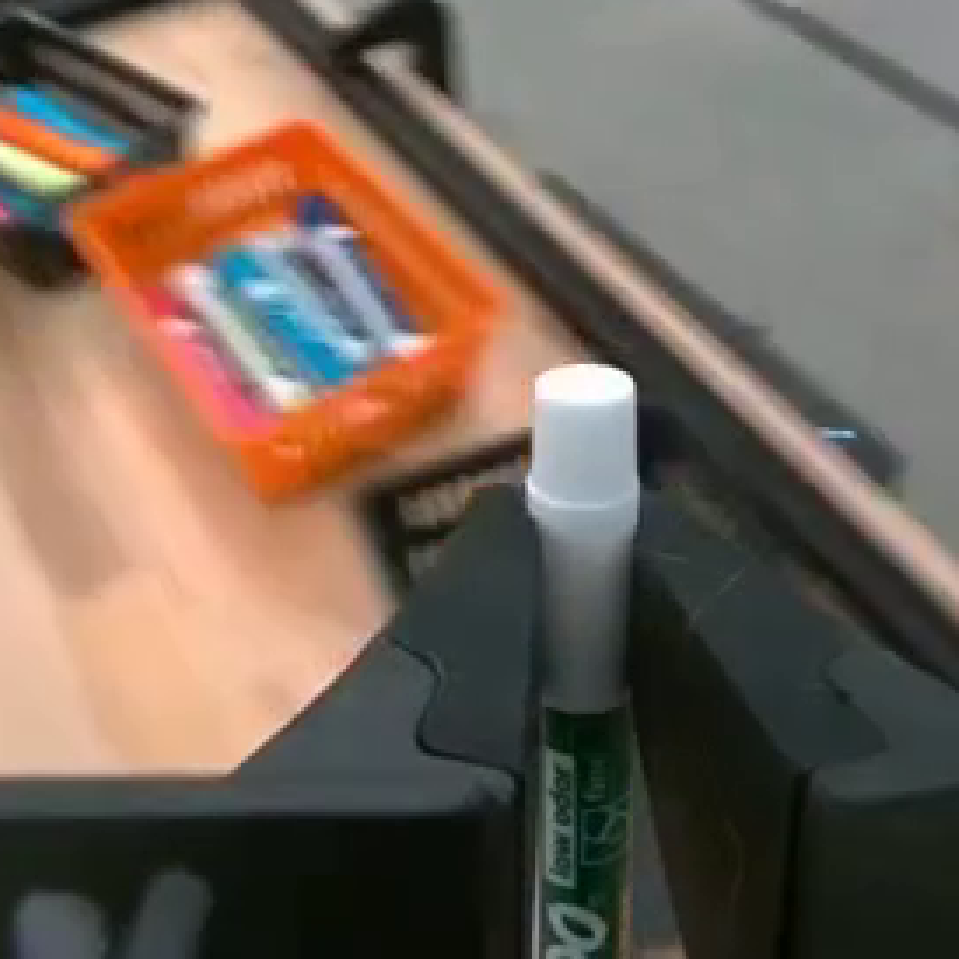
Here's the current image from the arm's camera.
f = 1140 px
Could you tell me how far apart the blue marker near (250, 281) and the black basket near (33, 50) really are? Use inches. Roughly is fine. 9
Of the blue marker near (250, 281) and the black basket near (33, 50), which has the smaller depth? blue marker
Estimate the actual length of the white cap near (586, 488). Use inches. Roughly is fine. 1
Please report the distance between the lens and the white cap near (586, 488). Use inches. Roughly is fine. 4
